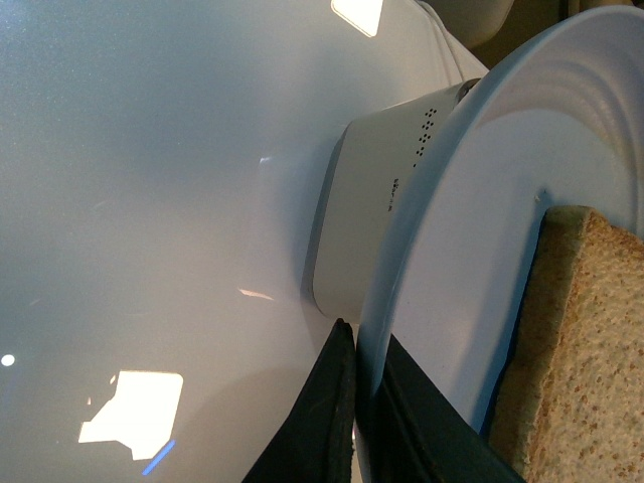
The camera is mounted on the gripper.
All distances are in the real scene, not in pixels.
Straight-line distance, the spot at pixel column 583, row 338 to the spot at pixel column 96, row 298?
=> The Euclidean distance from the spot at pixel column 583, row 338 to the spot at pixel column 96, row 298 measures 34.3cm.
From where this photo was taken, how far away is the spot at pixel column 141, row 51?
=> The range from the camera to the spot at pixel column 141, row 51 is 35.7cm.
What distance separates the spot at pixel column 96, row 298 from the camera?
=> The depth of the spot at pixel column 96, row 298 is 33.5cm.
